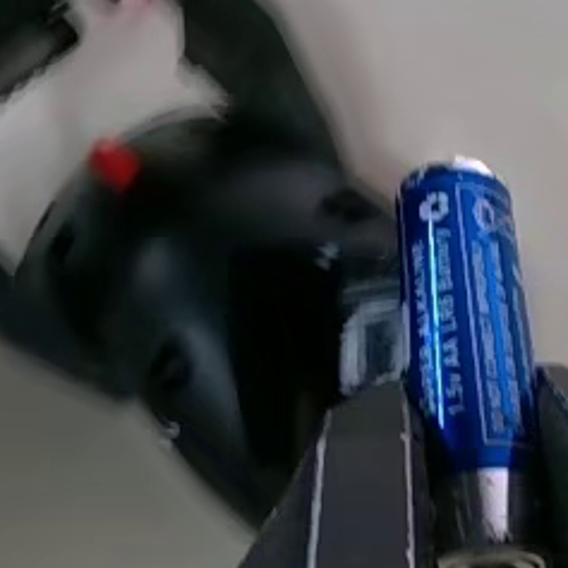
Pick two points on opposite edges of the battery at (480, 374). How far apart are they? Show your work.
Real size ~ 1.3 cm
Endpoints: (406, 379), (533, 372)
Apparent size = sqrt((533 - 406)**2 + (379 - 372)**2) = 127 px
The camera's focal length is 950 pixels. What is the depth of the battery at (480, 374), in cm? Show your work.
Depth = focal length * real size / apparent size = 950 * 1.3 / 127 = 9.7 cm
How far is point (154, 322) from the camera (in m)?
0.165
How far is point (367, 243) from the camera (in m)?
0.160
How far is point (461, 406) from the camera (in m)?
0.092
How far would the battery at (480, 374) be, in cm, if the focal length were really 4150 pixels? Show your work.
Depth = focal length * real size / apparent size = 4150 * 1.3 / 127 = 42.5 cm
